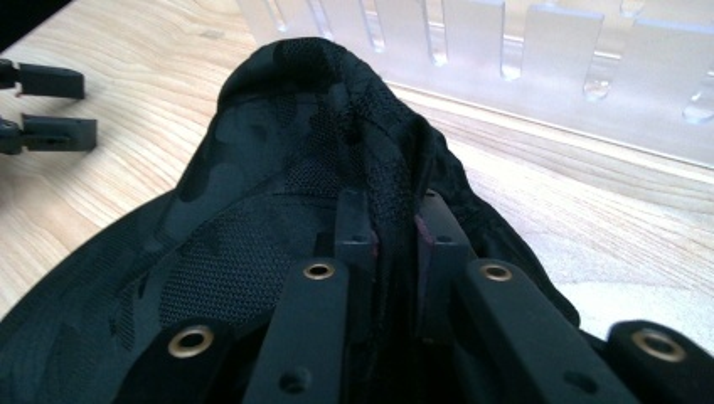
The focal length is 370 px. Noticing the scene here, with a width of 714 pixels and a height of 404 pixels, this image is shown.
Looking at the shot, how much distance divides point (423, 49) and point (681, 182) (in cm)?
13.9

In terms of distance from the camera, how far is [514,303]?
0.204ft

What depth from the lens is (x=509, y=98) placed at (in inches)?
7.70

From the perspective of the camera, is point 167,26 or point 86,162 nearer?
point 86,162

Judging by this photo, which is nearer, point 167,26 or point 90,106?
point 90,106

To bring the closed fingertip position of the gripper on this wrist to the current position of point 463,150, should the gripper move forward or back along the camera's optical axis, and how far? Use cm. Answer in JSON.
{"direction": "forward", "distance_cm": 8.9}

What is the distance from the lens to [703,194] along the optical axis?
0.163m

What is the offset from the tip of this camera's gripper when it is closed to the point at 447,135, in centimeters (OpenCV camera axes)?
(4.3, -4.4, 9.7)

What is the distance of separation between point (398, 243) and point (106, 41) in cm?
39.9

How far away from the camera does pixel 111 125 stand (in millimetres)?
281

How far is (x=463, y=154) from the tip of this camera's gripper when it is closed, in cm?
10.7

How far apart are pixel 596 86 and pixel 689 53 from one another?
0.108 feet

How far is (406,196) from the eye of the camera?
9.1 centimetres

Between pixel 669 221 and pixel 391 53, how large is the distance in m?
0.161

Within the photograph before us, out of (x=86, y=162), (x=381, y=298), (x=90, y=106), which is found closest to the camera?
(x=381, y=298)

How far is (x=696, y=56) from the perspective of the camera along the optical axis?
13.3 centimetres

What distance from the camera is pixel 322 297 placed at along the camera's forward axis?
0.065 meters

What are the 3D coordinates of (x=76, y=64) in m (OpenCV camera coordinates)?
(-0.262, -0.128, 0.340)

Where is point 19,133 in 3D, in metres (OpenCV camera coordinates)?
(-0.217, -0.044, 0.234)

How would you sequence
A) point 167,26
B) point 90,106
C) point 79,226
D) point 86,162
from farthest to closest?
point 167,26 → point 90,106 → point 86,162 → point 79,226

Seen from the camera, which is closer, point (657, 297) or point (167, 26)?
point (657, 297)

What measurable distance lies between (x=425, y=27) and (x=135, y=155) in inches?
8.35

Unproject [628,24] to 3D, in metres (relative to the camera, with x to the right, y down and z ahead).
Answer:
(0.102, -0.067, 0.136)

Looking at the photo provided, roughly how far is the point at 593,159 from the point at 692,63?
57 mm

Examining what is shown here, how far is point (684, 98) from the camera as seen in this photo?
14.7 centimetres

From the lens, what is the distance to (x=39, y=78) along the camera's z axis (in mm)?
284

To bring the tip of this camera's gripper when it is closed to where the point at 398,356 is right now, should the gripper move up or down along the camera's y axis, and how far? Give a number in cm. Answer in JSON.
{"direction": "down", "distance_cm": 2.9}
